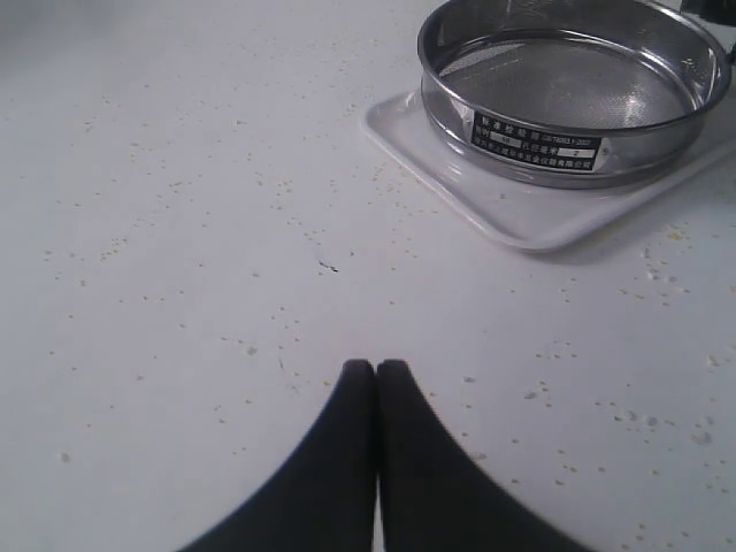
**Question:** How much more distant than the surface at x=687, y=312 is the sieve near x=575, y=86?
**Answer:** 141 mm

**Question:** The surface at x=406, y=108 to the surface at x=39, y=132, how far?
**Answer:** 277 mm

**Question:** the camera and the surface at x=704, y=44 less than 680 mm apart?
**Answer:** yes

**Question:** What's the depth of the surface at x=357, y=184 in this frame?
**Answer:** 375 mm

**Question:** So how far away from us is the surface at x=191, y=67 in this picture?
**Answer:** 498 mm

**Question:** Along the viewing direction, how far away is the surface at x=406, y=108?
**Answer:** 433 mm

